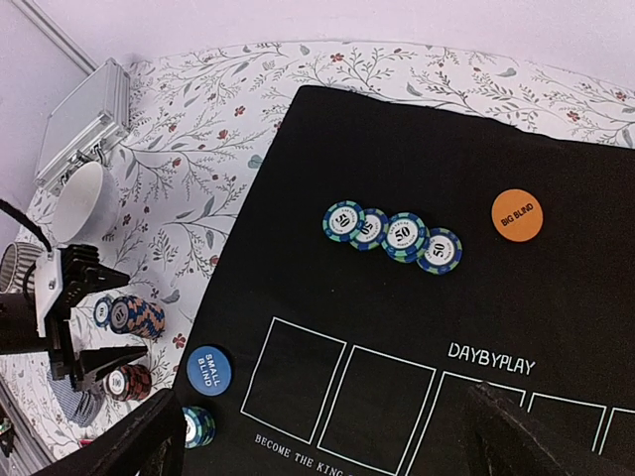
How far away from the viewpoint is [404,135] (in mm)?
320

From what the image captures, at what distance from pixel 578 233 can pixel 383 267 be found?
0.181 metres

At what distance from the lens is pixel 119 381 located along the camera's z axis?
0.942 ft

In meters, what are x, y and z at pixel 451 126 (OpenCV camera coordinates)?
(0.133, -0.110, 0.309)

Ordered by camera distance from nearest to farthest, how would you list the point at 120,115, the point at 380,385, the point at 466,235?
the point at 380,385, the point at 466,235, the point at 120,115

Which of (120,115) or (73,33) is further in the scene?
(73,33)

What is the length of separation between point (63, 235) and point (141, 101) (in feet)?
0.937

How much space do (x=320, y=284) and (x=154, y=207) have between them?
0.251m

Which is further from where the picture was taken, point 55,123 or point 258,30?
point 55,123

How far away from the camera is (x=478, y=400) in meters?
0.086

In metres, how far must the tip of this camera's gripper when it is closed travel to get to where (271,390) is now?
0.203

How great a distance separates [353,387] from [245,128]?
316mm

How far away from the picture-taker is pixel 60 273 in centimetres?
19.4

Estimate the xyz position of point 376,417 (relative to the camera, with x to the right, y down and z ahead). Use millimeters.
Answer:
(46, 145, 241)

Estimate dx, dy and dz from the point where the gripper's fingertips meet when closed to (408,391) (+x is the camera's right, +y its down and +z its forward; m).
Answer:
(0.069, 0.070, 0.148)

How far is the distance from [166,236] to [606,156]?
491 millimetres

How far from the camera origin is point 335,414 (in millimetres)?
252

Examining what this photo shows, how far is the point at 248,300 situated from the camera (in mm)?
308

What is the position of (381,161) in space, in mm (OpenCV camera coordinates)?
(60, -73, 318)

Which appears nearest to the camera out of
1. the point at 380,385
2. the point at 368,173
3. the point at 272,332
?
the point at 380,385

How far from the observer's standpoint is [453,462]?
8.21 inches

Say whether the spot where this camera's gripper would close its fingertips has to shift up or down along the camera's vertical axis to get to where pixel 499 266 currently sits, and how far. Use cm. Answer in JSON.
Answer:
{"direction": "up", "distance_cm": 2.8}

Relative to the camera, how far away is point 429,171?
301mm

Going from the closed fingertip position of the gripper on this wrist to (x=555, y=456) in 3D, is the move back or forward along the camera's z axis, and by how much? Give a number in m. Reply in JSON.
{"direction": "back", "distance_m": 0.044}

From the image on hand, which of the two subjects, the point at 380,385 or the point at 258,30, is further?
the point at 258,30

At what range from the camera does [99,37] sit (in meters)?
0.528

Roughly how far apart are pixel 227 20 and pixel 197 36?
8.3cm
